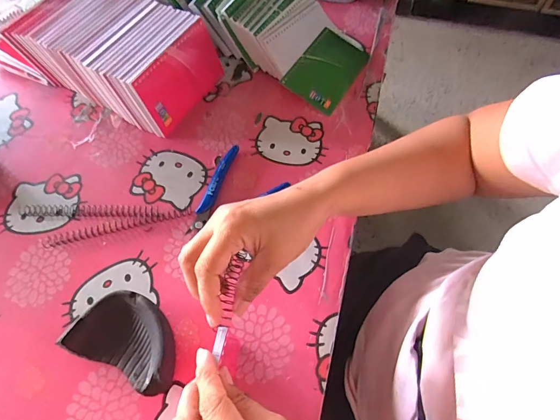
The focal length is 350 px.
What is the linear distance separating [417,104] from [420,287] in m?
1.444

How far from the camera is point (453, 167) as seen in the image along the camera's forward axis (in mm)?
343

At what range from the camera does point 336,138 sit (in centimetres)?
44.8

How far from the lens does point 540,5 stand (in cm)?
165.1

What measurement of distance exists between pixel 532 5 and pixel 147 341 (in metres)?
2.097

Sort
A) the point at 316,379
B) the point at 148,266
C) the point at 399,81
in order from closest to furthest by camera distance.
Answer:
1. the point at 316,379
2. the point at 148,266
3. the point at 399,81

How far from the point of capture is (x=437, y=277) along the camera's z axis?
1.325 feet

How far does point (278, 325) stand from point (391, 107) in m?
1.473

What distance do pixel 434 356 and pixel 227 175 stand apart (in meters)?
0.274

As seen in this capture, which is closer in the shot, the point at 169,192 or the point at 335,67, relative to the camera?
the point at 169,192

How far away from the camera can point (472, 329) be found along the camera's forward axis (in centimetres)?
27.5

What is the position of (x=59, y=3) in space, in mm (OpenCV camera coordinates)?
(-282, -265, 437)

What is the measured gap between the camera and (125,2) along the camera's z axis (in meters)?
0.441

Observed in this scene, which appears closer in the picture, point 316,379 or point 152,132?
point 316,379

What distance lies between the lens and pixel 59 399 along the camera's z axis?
0.299 metres

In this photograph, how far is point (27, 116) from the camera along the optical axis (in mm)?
443

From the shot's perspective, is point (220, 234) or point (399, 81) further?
point (399, 81)

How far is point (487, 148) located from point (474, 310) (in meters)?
0.138

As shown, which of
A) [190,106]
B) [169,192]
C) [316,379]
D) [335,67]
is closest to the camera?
[316,379]

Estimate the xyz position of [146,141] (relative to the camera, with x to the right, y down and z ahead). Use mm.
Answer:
(-166, -86, 429)

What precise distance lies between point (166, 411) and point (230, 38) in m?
0.438

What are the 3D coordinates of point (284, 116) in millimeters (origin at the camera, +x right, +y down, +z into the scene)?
(5, -121, 455)

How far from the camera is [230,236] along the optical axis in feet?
0.795
